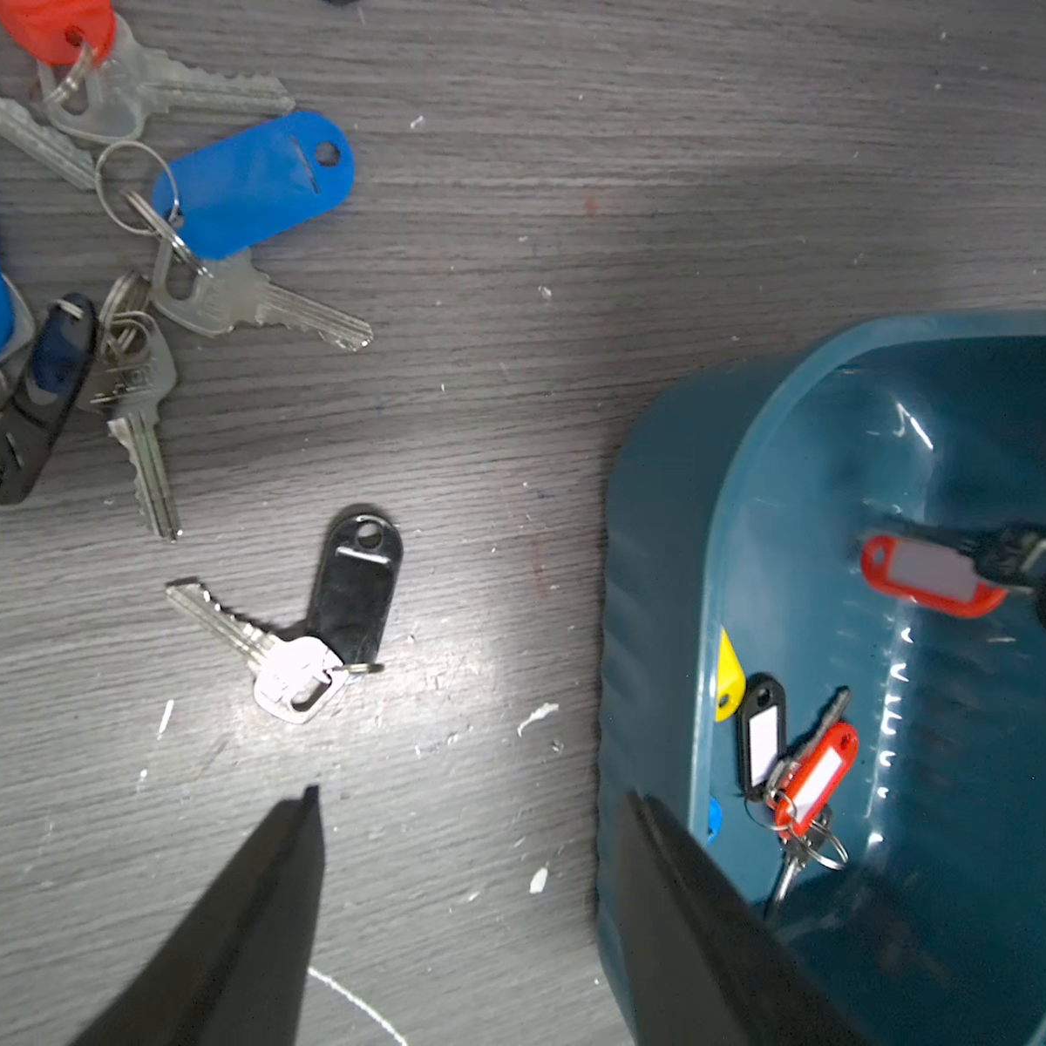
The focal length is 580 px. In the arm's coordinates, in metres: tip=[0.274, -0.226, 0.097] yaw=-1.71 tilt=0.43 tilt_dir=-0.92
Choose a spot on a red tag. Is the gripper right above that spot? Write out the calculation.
Red tag: at (928, 575)
Spot straight below the gripper: (368, 645)
Error right in the image ≈ 0.177 m
Error up in the image ≈ 0.013 m
Image right, in the arm's axes = (cos(yaw), sin(yaw)) = (cos(-1.71), sin(-1.71)) = (-0.139, -0.990)
Image up, in the arm's axes = (-sin(yaw), cos(yaw)) = (0.990, -0.139)
Move = error right · image right + error up · image up = 0.177 · (-0.139, -0.990) + 0.013 · (0.990, -0.139) = (-0.012, -0.177) m
New position = tip + move = (0.274, -0.226) + (-0.012, -0.177) = (0.262, -0.403) m
Length of the move = √((-0.012)² + (-0.177)²) = 0.177 m
Lined up (within 0.02 m)? 0.177 ≥ 0.02, so no
